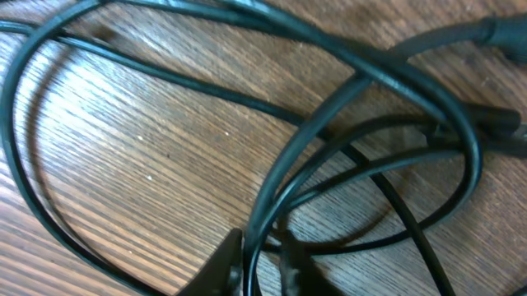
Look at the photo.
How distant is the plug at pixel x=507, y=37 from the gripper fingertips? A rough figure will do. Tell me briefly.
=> About 9 centimeters.
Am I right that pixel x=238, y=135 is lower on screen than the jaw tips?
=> No.
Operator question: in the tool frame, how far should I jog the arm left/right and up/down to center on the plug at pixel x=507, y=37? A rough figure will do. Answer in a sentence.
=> The gripper should go 7 centimeters to the right and 7 centimeters up.
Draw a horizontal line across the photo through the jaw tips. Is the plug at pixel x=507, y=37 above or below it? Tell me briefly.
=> In the photo, the plug at pixel x=507, y=37 is above the jaw tips.
